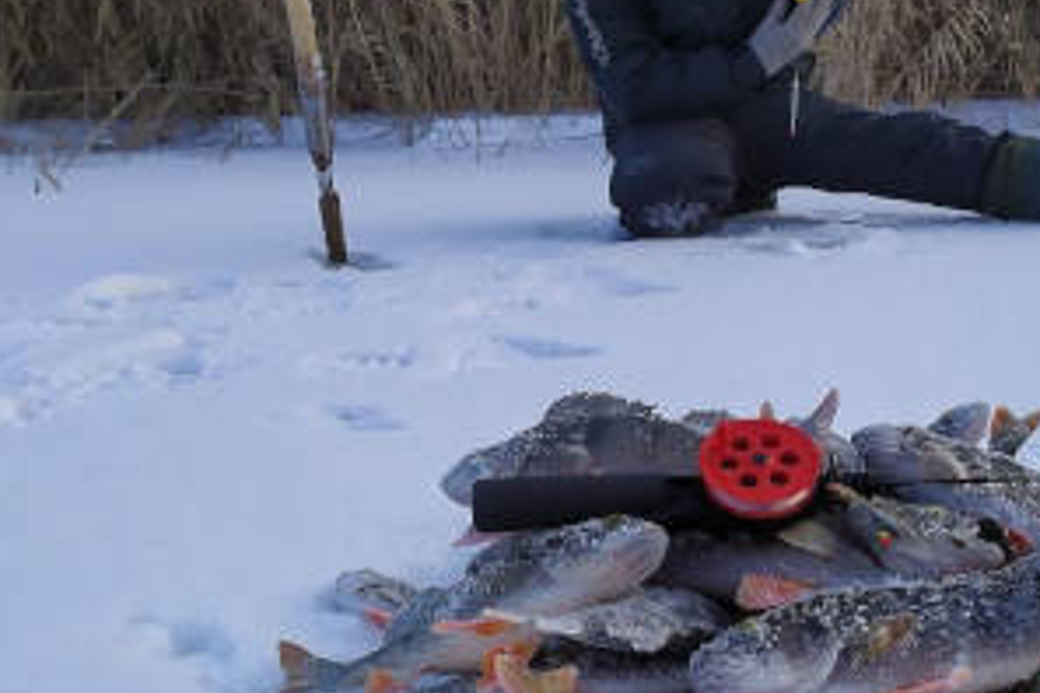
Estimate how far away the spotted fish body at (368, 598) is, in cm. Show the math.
Edges: (336, 577), (402, 610)
True span ≈ 7.3 cm
Apparent span = sqrt((402 - 336)^2 + (610 - 577)^2) = 74 px
Focal length ≈ 1560 px
Depth = focal length * true span / apparent span = 1560 * 7.3 / 74 = 153.9 cm
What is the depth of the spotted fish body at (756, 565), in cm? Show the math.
Edges: (666, 559), (883, 579)
True span ≈ 18.3 cm
Apparent span = sqrt((883 - 666)^2 + (579 - 559)^2) = 218 px
Depth = focal length * true span / apparent span = 1560 * 18.3 / 218 = 131.0 cm
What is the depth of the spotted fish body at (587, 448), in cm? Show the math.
Edges: (444, 474), (703, 431)
True span ≈ 25.0 cm
Apparent span = sqrt((703 - 444)^2 + (474 - 431)^2) = 263 px
Depth = focal length * true span / apparent span = 1560 * 25.0 / 263 = 148.3 cm
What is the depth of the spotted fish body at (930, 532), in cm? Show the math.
Edges: (838, 523), (1005, 560)
True span ≈ 14.3 cm
Apparent span = sqrt((1005 - 838)^2 + (560 - 523)^2) = 171 px
Depth = focal length * true span / apparent span = 1560 * 14.3 / 171 = 130.5 cm
